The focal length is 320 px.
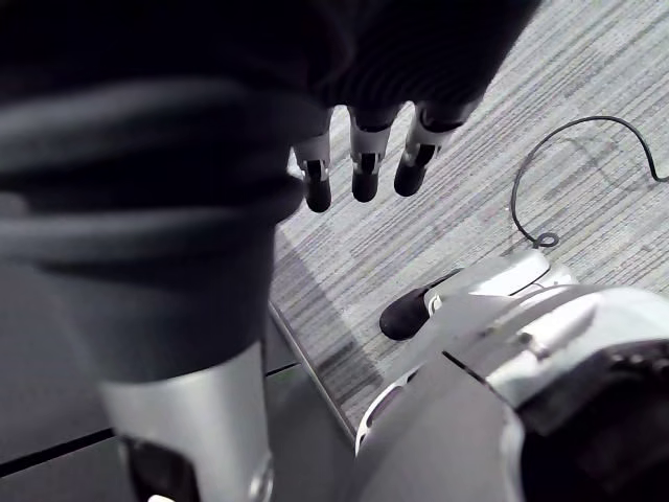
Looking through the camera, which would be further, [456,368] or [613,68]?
[613,68]

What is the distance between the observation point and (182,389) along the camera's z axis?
62 millimetres

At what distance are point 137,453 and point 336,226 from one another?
582 mm

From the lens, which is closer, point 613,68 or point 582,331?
point 582,331

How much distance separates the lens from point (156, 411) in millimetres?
62

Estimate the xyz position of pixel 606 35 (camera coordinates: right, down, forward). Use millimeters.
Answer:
(488, -393, 531)

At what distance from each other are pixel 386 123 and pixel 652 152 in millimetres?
622

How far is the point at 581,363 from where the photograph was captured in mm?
85

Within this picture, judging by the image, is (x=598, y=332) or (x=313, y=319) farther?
(x=313, y=319)

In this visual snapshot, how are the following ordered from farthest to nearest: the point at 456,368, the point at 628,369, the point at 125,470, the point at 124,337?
the point at 125,470 > the point at 456,368 > the point at 628,369 > the point at 124,337

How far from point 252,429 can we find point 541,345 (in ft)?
0.274

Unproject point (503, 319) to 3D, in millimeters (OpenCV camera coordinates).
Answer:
(63, 20, 111)

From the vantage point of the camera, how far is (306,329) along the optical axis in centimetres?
62.8

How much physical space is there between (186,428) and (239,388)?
0.040 feet

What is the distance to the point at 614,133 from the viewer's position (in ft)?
1.700

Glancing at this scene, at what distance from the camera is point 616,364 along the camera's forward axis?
0.264 ft

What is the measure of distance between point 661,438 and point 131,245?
0.118 m

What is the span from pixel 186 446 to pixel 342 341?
55.7 centimetres

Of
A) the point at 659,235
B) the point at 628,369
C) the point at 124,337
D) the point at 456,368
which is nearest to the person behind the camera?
the point at 124,337

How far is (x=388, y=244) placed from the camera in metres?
0.602

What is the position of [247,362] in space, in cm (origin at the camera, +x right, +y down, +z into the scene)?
(-1.7, 2.2, 6.9)

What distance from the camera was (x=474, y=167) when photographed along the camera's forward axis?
1.882 feet

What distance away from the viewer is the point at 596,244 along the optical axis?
514 mm
